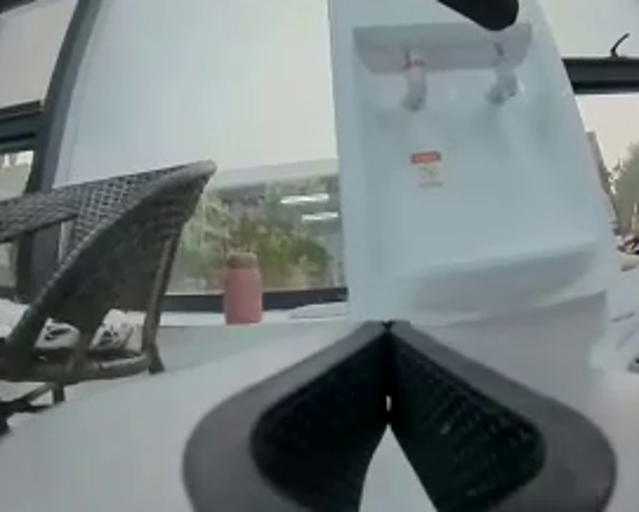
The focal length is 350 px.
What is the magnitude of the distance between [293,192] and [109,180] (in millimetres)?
531

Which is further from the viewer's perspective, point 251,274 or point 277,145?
point 277,145

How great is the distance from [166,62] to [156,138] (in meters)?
0.304

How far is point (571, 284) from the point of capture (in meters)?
0.320

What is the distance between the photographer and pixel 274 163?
1085mm

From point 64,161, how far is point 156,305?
0.978m

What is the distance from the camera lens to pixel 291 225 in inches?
42.44

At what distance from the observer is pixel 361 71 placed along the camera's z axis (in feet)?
1.238

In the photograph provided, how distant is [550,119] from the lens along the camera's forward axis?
34.7 centimetres

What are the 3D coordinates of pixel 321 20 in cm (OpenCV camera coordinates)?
(-1.5, -82.6, 107.9)

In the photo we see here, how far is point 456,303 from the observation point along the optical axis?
1.078ft

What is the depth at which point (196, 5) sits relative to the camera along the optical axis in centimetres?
115.7

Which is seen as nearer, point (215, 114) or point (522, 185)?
point (522, 185)

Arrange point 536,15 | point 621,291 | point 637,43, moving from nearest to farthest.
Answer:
point 536,15 → point 621,291 → point 637,43

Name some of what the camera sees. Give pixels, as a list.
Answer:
- white water dispenser (444, 142)
- wicker chair (17, 258)

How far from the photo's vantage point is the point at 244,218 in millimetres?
1097

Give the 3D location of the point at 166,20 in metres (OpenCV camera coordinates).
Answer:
(-0.647, -0.883, 1.170)

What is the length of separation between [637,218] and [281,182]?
124.4 centimetres
